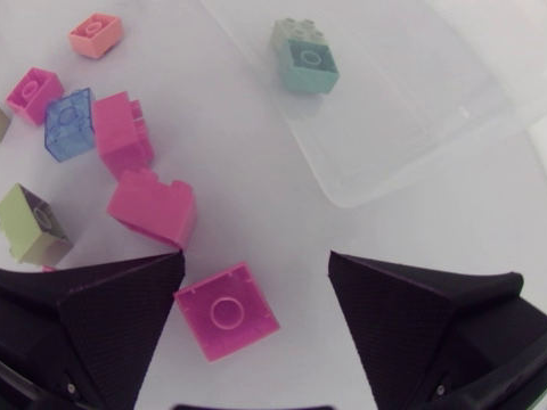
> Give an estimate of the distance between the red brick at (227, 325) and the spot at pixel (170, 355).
Measured point to point, the red brick at (227, 325) and the spot at pixel (170, 355) are 1.5 inches apart.
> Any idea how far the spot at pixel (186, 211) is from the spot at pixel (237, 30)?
The distance separating the spot at pixel (186, 211) and the spot at pixel (237, 30) is roughly 6.3 inches.
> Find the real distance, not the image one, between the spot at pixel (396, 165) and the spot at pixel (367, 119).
The spot at pixel (396, 165) and the spot at pixel (367, 119) sit about 1.5 inches from each other.
